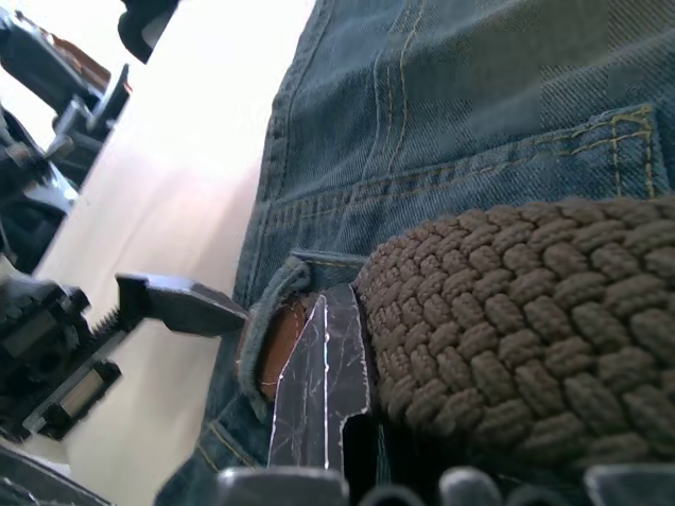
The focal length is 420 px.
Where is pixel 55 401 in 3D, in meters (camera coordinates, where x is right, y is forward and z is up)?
(-0.114, 0.167, -0.060)

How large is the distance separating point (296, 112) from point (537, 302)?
0.174 m

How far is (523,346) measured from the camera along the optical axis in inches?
2.45

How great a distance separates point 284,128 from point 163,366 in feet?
0.457

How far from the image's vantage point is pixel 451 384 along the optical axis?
0.063 meters

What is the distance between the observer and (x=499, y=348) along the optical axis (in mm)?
63

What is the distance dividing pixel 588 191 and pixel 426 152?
0.185ft

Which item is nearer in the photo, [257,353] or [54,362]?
[257,353]

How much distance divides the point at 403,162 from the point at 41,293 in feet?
0.505

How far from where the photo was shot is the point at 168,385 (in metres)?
0.210

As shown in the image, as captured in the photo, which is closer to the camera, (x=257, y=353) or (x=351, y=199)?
(x=257, y=353)

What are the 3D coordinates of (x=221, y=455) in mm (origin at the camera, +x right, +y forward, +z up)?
(-40, 143, -70)

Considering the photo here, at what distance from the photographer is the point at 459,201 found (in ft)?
0.407

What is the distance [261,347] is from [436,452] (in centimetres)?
7.4

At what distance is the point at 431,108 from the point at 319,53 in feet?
0.312

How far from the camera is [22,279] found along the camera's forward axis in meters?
0.175

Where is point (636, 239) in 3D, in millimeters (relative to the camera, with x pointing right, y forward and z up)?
(45, 62, 2)

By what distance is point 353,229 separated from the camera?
0.151m

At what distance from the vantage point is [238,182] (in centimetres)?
23.5

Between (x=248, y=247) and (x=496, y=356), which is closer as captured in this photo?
(x=496, y=356)

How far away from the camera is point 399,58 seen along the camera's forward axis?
16.9 centimetres

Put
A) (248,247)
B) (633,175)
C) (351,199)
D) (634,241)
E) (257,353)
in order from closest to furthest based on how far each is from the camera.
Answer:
1. (634,241)
2. (633,175)
3. (257,353)
4. (351,199)
5. (248,247)

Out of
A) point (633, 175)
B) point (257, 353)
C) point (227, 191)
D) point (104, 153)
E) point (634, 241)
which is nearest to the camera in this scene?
point (634, 241)
